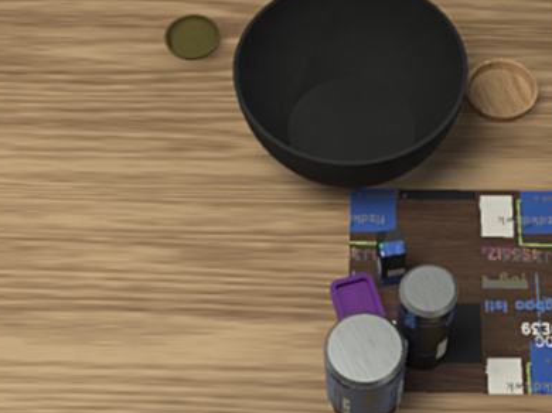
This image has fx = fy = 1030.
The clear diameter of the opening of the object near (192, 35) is 5.9 cm.
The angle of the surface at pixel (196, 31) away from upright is 89°.
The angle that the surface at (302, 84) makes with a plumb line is 40°.
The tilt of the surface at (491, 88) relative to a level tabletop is 0°.
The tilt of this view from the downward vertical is 32°.
